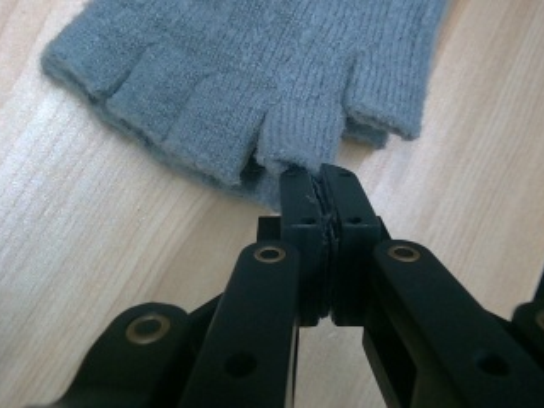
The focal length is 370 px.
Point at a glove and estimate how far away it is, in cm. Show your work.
Position in the image: (237, 80)
Opposite edges: (89, 102), (422, 102)
Size in the image = 422 − 89 = 333 px
Real size ≈ 11.5 cm
Depth = focal length × real size / size in the image = 370 × 11.5 / 333 = 12.8 cm
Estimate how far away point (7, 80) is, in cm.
12.1
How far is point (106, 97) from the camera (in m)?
0.12
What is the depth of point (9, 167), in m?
0.12
